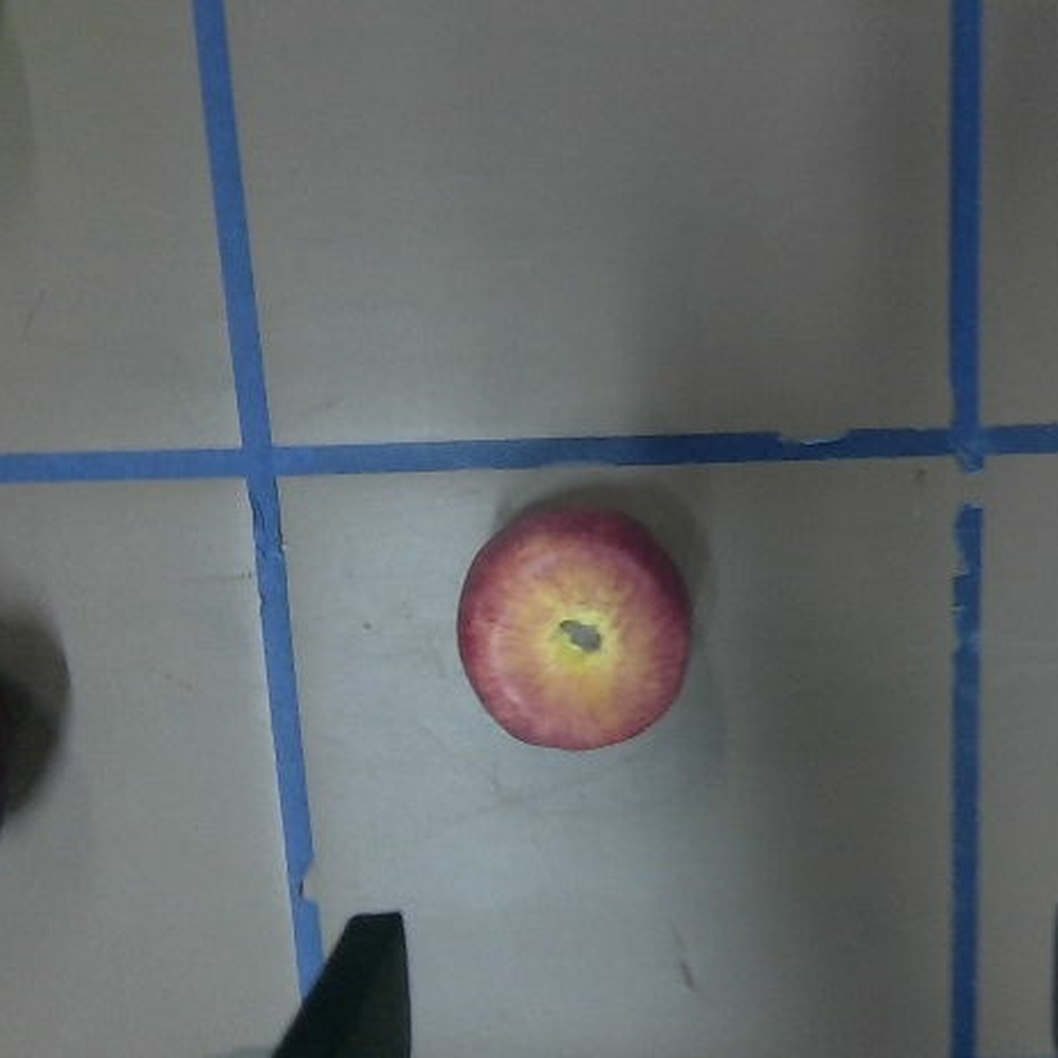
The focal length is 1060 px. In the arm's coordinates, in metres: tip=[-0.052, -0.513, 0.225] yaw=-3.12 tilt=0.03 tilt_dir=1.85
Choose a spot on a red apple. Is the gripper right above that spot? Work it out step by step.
Red apple: pixel (573, 603)
Where the gripper would land: (682, 666)
Gap right in the image ≈ -0.032 m
Gap up in the image ≈ 0.022 m
Image right, in the arm's axes = (cos(yaw), sin(yaw)) = (cos(-3.12), sin(-3.12)) = (-1.000, -0.022)
Image up, in the arm's axes = (-sin(yaw), cos(yaw)) = (0.022, -1.000)
Move = gap right × image right + gap up × image up = -0.032 × (-1.000, -0.022) + 0.022 × (0.022, -1.000) = (0.032, -0.021) m
New position = tip + move = (-0.052, -0.513) + (0.032, -0.021) = (-0.020, -0.534) m
Length of the move = √(0.032² + (-0.021)²) = 0.038 m
Lined up (within 0.02 m)? 0.038 ≥ 0.02, so no
